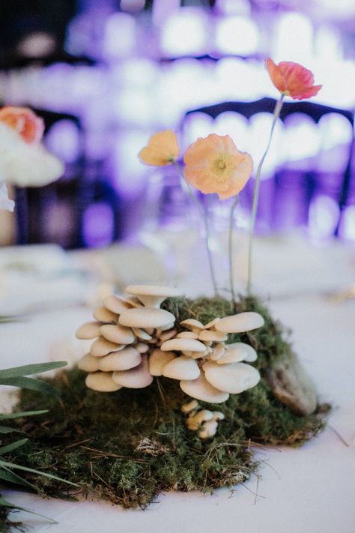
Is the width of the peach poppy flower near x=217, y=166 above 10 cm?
nope

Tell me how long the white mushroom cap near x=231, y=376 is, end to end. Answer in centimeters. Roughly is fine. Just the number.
5

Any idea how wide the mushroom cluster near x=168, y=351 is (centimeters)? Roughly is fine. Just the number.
17

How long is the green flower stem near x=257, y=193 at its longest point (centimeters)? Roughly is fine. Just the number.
19

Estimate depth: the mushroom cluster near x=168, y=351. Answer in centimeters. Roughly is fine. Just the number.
69

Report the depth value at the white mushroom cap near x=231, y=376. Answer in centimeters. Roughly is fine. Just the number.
64

